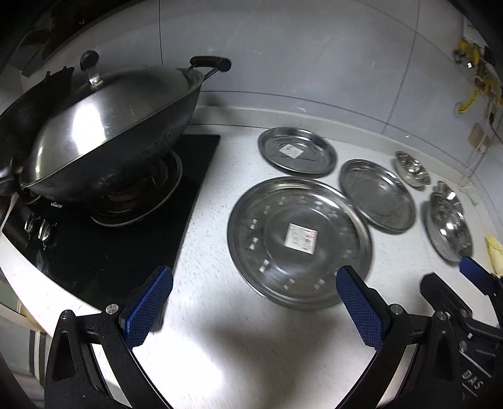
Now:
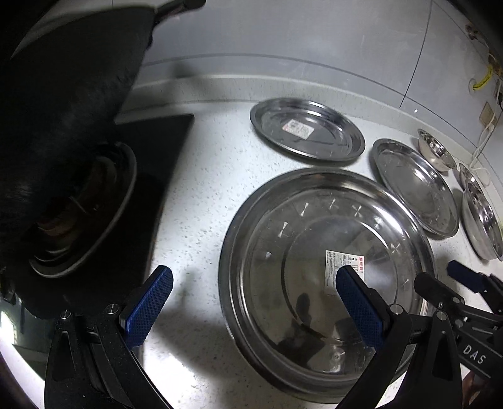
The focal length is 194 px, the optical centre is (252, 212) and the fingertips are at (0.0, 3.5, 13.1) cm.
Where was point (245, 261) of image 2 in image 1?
[242, 223]
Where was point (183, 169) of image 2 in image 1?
[211, 171]
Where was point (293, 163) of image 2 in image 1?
[281, 174]
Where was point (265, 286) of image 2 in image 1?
[251, 238]
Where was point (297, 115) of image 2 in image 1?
[292, 141]
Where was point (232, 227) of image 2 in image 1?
[236, 206]
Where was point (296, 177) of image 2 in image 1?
[278, 181]
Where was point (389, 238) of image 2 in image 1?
[339, 224]
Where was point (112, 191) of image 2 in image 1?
[166, 180]
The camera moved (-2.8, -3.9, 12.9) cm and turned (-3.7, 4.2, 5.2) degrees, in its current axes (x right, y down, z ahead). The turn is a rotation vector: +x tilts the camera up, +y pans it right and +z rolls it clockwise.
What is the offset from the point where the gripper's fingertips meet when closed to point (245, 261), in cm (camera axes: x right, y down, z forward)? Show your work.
Same point in image 1: (242, 223)
Lens distortion: small
Without the rotation = (242, 223) rotated by (3.7, -4.2, -5.2) degrees = (228, 212)
Disparity in y = 212 - 261 = -49 px
Pixels from centre = 212 - 212 = 0 px
Depth = (focal length * move down - pixels from centre * move ahead) / disparity = (194 * (-3.9) - 0 * 12.9) / (-49) = (-756.6 - 0) / (-49) = -756.6 / (-49) = 15.4 cm
Right of the camera = (x - centre x) * depth / focal length = (245 - 252) * 15.4 / 194 = -0.6 cm
Down from the camera = (y - centre y) * depth / focal length = (261 - 212) * 15.4 / 194 = 3.9 cm
Offset = (right, down, depth) - fingertips = (-0.6, 3.9, 15.4) - (0.0, 3.5, 13.1) = (-0.6, 0.4, 2.3) cm
Is that point where the fingertips would close? no
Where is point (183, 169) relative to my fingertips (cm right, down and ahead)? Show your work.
Same point in image 1: (211, 171)
Lens distortion: small
Without the rotation = (211, 171) rotated by (3.7, -4.2, -5.2) degrees = (191, 162)
Disparity in x = 191 - 183 = 8 px, too small to triangulate
Depth by eye ≈ 20.3 cm
Right of the camera ≈ -7.7 cm
Down from the camera ≈ -4.8 cm
Offset = (right, down, depth) - fingertips = (-7.7, -4.8, 20.3) - (0.0, 3.5, 13.1) = (-7.7, -8.3, 7.2) cm
Is that point where the fingertips would close? no
